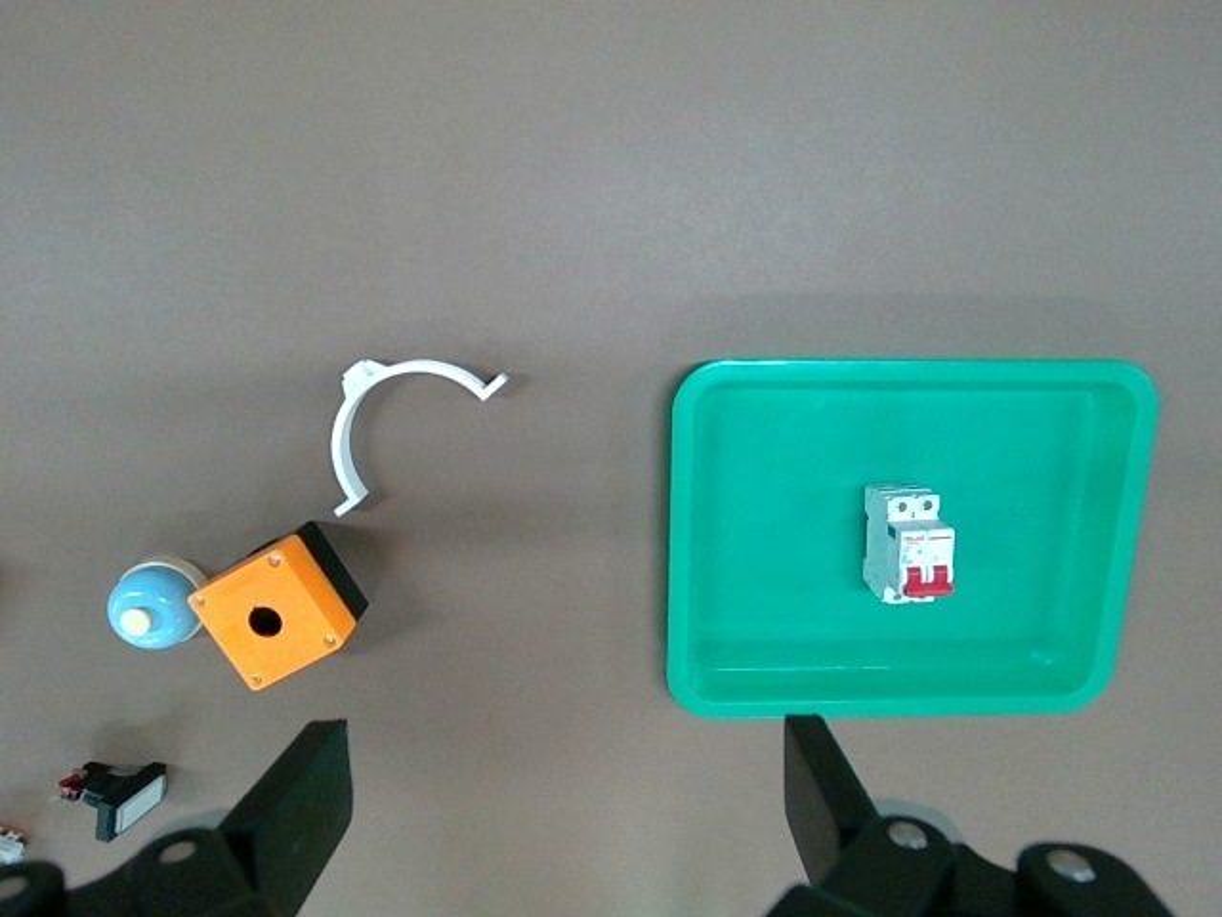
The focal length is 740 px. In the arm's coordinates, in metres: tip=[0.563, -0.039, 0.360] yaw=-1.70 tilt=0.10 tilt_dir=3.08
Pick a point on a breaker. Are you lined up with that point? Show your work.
Breaker: pixel (909, 543)
Going straight down, the gripper lands at: (591, 436)
Gap right in the image ≈ 0.205 m
Gap up in the image ≈ -0.061 m
Image right, in the arm's axes = (cos(yaw), sin(yaw)) = (cos(-1.70), sin(-1.70)) = (-0.129, -0.992)
Image up, in the arm's axes = (-sin(yaw), cos(yaw)) = (0.992, -0.129)
Move = gap right * image right + gap up * image up = 0.205 * (-0.129, -0.992) + (-0.061) * (0.992, -0.129) = (-0.087, -0.195) m
New position = tip + move = (0.563, -0.039) + (-0.087, -0.195) = (0.476, -0.234) m
Length of the move = sqrt((-0.087)^2 + (-0.195)^2) = 0.214 m
Lined up (within 0.02 m)? 0.214 >= 0.02, so no
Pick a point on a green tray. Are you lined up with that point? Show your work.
Green tray: pixel (764, 535)
Going straight down, the gripper lands at: (591, 436)
Gap right in the image ≈ 0.125 m
Gap up in the image ≈ -0.076 m
Image right, in the arm's axes = (cos(yaw), sin(yaw)) = (cos(-1.70), sin(-1.70)) = (-0.129, -0.992)
Image up, in the arm's axes = (-sin(yaw), cos(yaw)) = (0.992, -0.129)
Move = gap right * image right + gap up * image up = 0.125 * (-0.129, -0.992) + (-0.076) * (0.992, -0.129) = (-0.092, -0.114) m
New position = tip + move = (0.563, -0.039) + (-0.092, -0.114) = (0.471, -0.153) m
Length of the move = sqrt((-0.092)^2 + (-0.114)^2) = 0.146 m
Lined up (within 0.02 m)? 0.146 >= 0.02, so no
